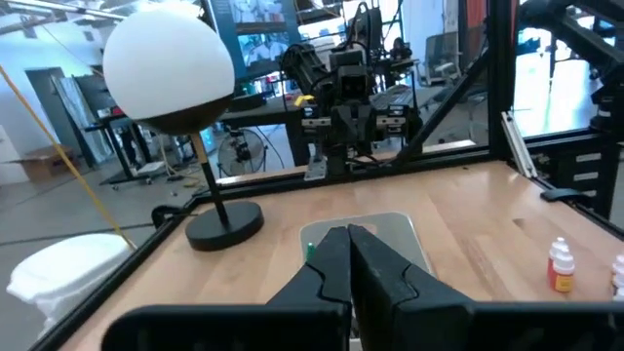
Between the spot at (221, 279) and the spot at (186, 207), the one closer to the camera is the spot at (221, 279).
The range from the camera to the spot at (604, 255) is 39.0 cm.
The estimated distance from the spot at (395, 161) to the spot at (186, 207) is 51.9 cm.
